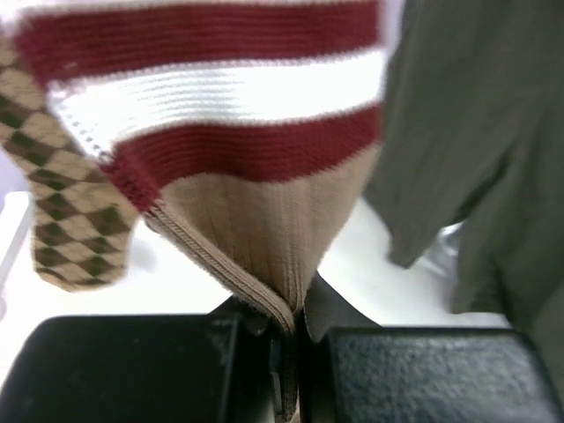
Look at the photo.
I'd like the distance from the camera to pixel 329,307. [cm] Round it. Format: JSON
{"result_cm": 9}
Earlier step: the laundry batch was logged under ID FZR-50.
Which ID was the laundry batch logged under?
The batch was logged under FZR-50.
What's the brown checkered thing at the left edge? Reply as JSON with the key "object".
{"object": "sock"}
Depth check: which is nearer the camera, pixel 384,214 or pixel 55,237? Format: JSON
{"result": "pixel 55,237"}
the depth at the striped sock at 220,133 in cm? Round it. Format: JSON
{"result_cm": 9}
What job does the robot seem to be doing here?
It seems to be picking up or sorting socks.
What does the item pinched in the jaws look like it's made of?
It looks like knit fabric.
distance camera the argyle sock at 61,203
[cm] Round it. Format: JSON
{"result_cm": 28}
